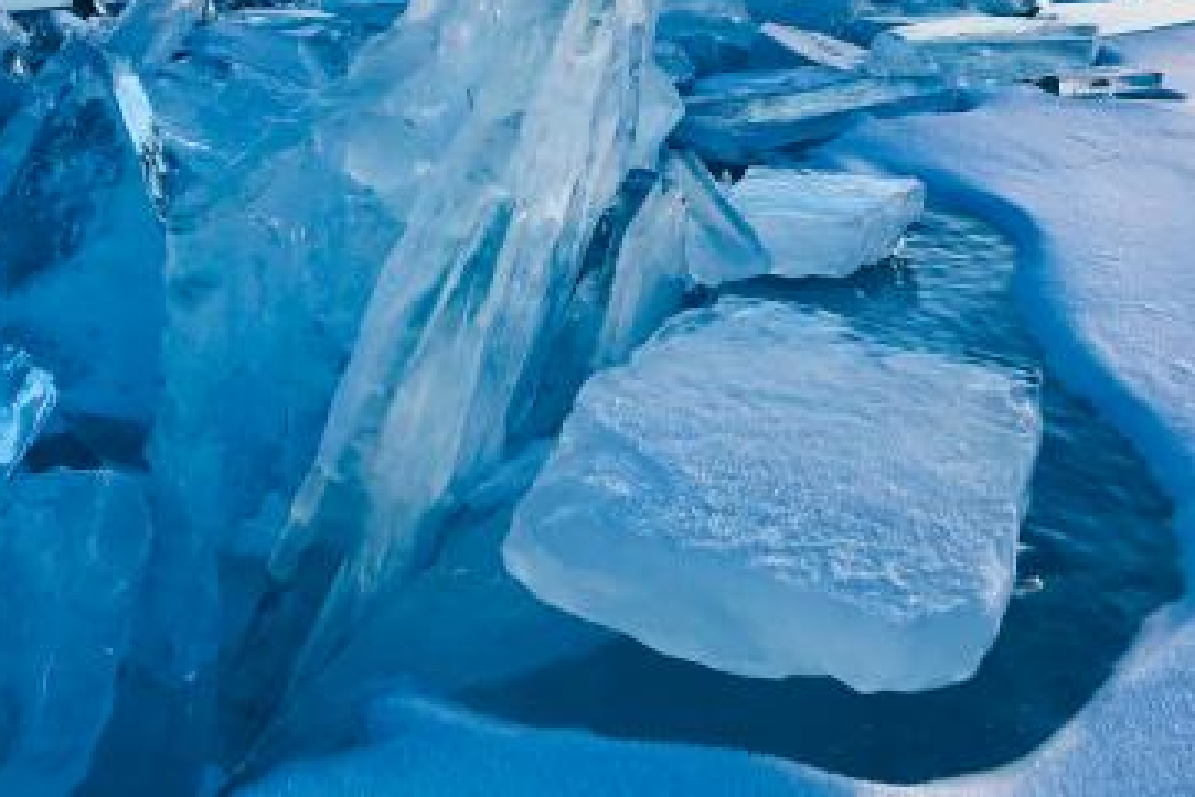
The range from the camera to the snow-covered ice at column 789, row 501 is 182.4 centimetres.
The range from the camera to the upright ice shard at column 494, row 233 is 187.8 centimetres.
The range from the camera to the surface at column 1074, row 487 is 213.6 centimetres.
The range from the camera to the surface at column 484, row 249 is 186.1 centimetres.
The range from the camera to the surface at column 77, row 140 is 245.8 centimetres.
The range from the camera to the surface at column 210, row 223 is 201.5 centimetres.
